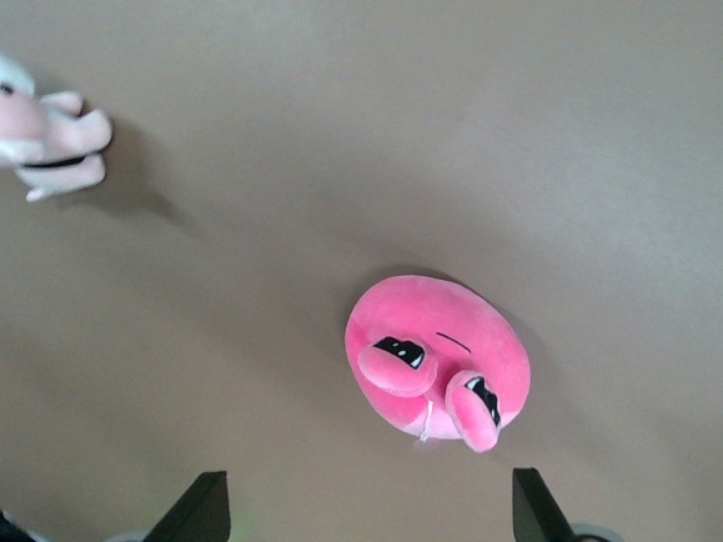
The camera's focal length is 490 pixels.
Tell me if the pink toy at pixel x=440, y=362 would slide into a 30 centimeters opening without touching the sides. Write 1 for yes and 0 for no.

1

